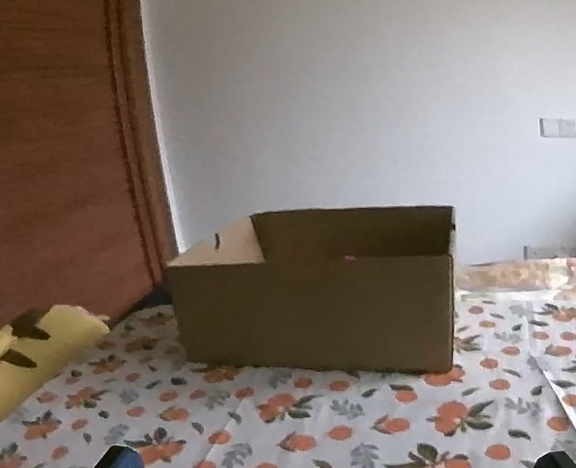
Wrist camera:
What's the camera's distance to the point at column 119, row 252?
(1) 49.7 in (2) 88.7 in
1
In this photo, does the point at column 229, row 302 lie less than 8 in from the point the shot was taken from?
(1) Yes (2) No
2
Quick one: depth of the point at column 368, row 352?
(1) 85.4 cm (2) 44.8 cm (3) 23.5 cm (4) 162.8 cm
2
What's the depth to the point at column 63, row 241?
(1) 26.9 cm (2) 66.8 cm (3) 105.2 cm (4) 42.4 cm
3
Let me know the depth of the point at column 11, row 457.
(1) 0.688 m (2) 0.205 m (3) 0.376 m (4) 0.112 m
3
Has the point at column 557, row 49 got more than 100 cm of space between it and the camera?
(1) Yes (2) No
1
